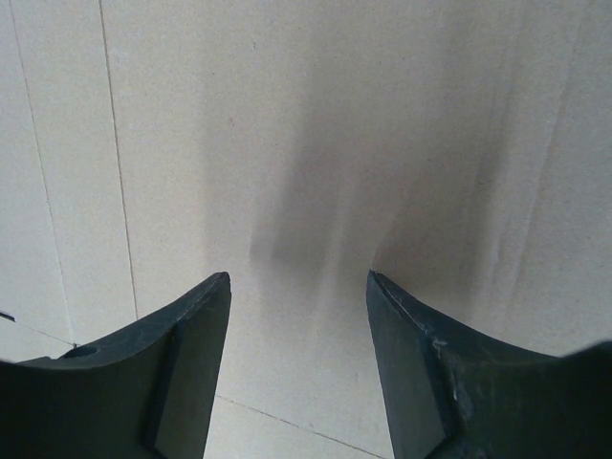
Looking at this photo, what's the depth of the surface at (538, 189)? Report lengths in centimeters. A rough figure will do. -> 12 cm.
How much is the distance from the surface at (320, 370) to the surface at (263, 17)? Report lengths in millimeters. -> 149 mm.
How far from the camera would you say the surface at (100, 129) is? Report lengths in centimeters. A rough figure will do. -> 18 cm.
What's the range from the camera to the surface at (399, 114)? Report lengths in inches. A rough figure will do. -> 5 in.
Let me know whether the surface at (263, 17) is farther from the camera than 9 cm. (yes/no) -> Yes.
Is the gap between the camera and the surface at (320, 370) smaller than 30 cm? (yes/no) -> Yes.
